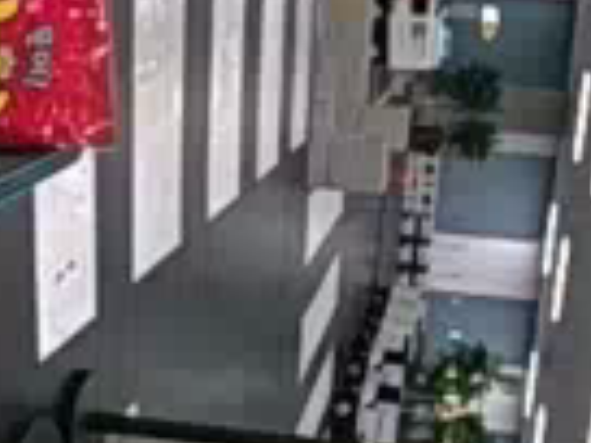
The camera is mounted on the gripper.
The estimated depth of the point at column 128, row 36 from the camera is 3.09 m.
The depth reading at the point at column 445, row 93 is 14.10 m.
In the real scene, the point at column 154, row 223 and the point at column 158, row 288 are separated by 0.28 m, point to point.
